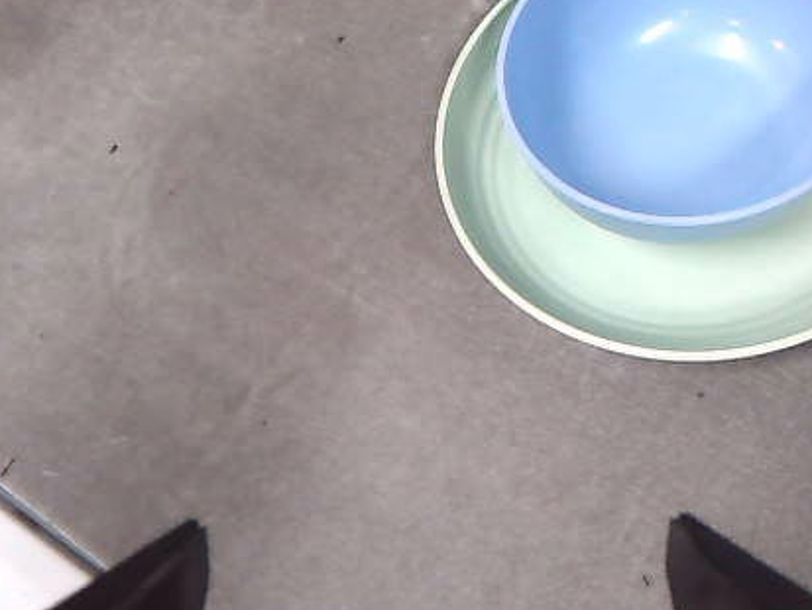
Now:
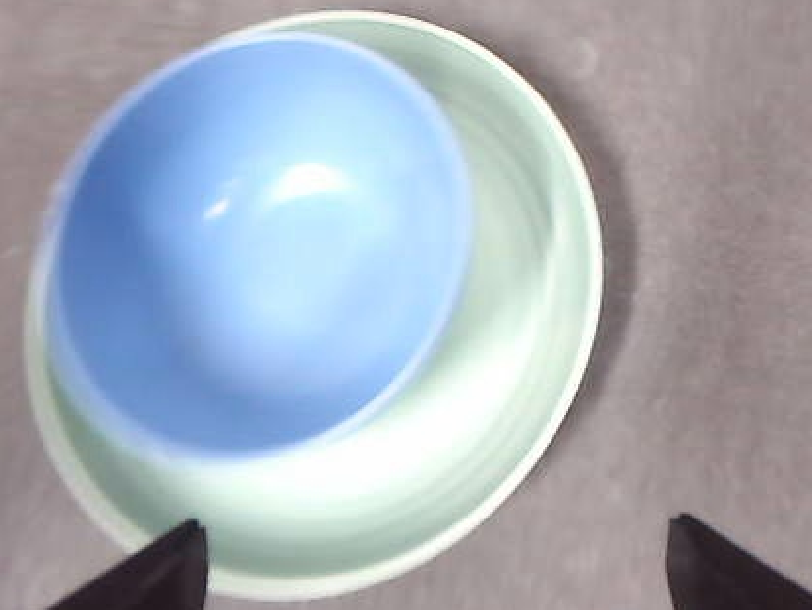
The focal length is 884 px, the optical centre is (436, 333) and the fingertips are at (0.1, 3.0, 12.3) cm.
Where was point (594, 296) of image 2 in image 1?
out of view
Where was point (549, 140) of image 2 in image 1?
out of view
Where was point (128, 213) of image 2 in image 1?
[564, 23]
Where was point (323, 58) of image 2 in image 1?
out of view
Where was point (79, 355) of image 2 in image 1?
[505, 106]
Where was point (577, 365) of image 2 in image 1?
out of view
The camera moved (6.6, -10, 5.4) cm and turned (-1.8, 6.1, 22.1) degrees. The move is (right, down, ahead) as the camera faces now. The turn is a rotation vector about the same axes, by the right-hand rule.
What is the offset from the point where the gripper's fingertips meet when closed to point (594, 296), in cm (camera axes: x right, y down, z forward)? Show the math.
Match in image 1: out of view, so can't triangulate
Depth by eye ≈ 27.8 cm
Right of the camera = (x - centre x) × depth / focal length = (594 - 436) × 27.8 / 884 = 5.0 cm
Down from the camera = (y - centre y) × depth / focal length = (296 - 333) × 27.8 / 884 = -1.2 cm
From the fingertips = (right, down, depth) - fingertips = (5.0, -1.2, 27.8) - (0.1, 3.0, 12.3) = (4.9, -4.2, 15.5) cm
Would closing now pinch that exact spot? no
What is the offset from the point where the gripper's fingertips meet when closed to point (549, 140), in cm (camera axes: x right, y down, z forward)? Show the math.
Match in image 1: out of view, so can't triangulate
Depth by eye ≈ 29.9 cm
Right of the camera = (x - centre x) × depth / focal length = (549 - 436) × 29.9 / 884 = 3.8 cm
Down from the camera = (y - centre y) × depth / focal length = (140 - 333) × 29.9 / 884 = -6.5 cm
From the fingertips = (right, down, depth) - fingertips = (3.8, -6.5, 29.9) - (0.1, 3.0, 12.3) = (3.7, -9.5, 17.6) cm
Would closing now pinch that exact spot? no
